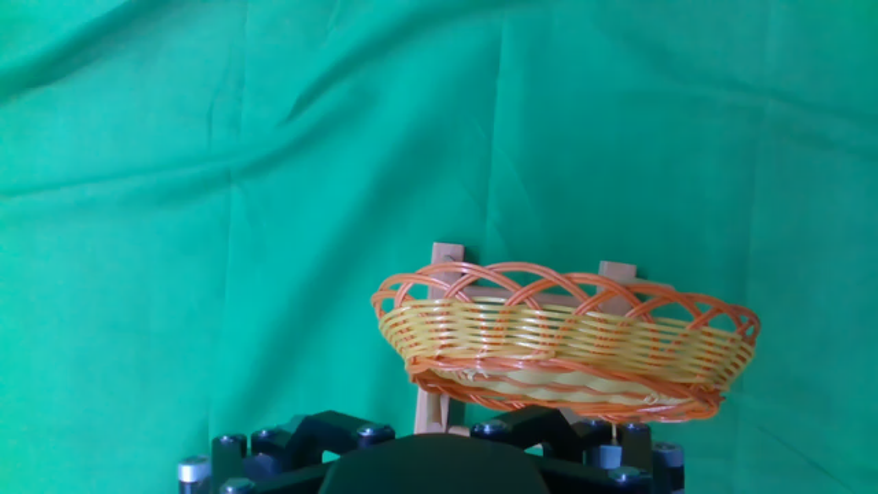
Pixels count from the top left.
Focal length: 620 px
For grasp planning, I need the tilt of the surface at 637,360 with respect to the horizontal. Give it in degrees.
18 degrees
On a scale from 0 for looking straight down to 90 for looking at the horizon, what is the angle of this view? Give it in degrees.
1 degree
